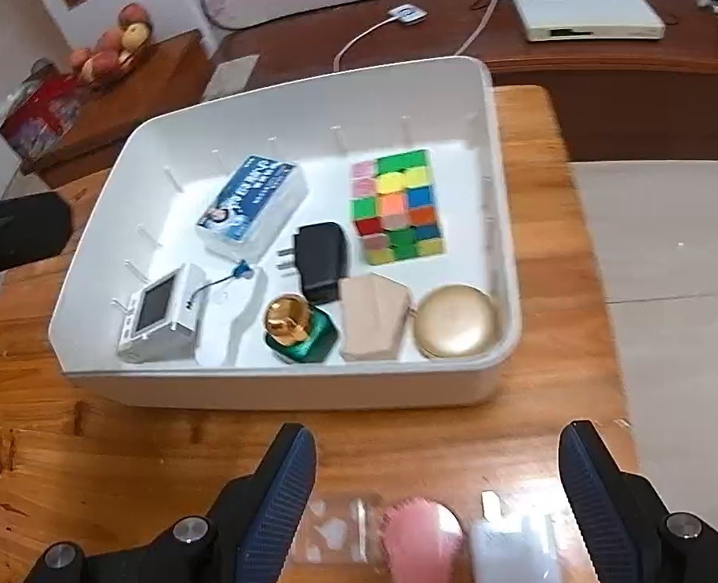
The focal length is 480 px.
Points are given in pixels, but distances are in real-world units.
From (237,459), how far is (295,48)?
107.3 centimetres

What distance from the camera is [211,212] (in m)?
0.372

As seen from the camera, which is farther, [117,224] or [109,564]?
[117,224]

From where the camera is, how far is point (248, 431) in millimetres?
306

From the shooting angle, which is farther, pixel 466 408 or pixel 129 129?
pixel 129 129

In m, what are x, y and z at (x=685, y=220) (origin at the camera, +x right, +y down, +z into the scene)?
(0.778, -0.182, 0.968)

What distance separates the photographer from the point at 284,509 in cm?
9.4

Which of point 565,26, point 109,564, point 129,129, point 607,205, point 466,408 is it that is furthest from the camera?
point 607,205

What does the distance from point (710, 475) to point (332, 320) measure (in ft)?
2.725

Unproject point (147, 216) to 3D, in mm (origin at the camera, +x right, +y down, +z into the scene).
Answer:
(-191, -66, 402)

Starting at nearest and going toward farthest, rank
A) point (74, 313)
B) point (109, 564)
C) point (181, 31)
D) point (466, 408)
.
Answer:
point (109, 564)
point (466, 408)
point (74, 313)
point (181, 31)

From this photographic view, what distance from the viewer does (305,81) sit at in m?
0.347

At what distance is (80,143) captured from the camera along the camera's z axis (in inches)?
38.73

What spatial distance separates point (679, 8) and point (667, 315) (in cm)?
79.8

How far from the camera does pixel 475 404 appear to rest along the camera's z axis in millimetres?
276

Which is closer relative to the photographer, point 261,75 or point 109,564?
point 109,564

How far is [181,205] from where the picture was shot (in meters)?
0.438

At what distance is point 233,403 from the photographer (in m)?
0.291

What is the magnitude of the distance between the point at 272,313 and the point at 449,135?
205 mm

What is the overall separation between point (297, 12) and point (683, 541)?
1.430 metres

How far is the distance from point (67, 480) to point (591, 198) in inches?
45.62

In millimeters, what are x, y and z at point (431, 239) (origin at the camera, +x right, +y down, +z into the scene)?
(48, -34, 318)

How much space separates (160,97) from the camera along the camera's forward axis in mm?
975
